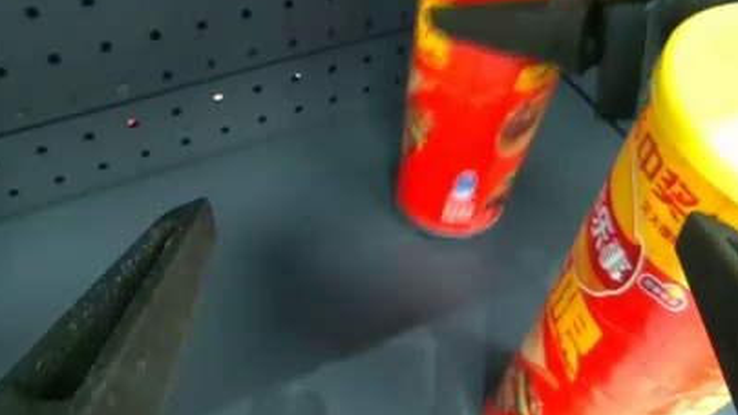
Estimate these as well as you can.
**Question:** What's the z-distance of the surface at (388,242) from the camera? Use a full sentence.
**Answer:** Looking through the camera, the surface at (388,242) is about 35.0 cm away.

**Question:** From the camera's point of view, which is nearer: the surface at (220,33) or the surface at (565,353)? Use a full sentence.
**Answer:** The surface at (220,33) and the surface at (565,353) differ in depth, and the closer of them is the surface at (565,353).

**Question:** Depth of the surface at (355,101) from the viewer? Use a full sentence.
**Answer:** The surface at (355,101) appears at a camera distance of 40.8 cm.

